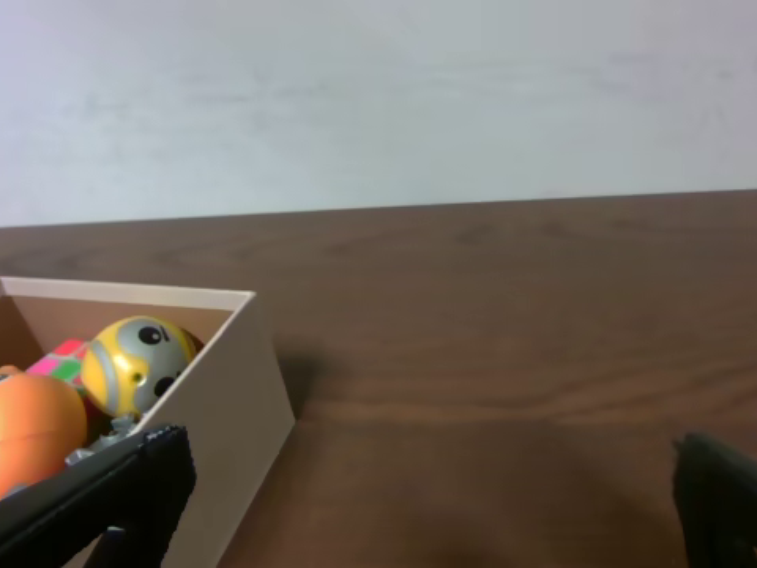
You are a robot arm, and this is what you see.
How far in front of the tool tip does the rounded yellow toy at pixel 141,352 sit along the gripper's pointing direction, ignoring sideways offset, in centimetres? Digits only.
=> 15.9
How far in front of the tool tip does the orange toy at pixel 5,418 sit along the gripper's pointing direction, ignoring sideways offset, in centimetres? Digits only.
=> 11.0
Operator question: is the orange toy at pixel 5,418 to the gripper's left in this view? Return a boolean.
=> True
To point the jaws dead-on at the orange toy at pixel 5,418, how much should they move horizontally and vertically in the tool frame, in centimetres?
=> left by 19.1, down by 8.1
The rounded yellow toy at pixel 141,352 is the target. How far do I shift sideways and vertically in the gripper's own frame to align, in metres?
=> left by 0.153, down by 0.076
